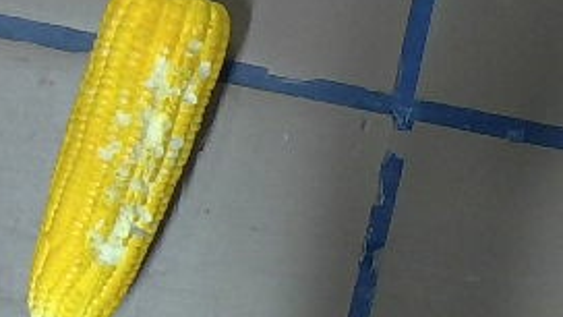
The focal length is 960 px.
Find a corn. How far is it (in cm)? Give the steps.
Location: (158, 52)
Endpoints: (58, 159), (169, 198)
Apparent size = √((169 − 58)² + (198 − 159)²) = 118 px
True size ≈ 4.7 cm
Distance = focal length × true size ÷ apparent size = 960 × 4.7 ÷ 118 = 38.2 cm
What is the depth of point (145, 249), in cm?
41.0
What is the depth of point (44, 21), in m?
0.41
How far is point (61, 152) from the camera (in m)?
0.40
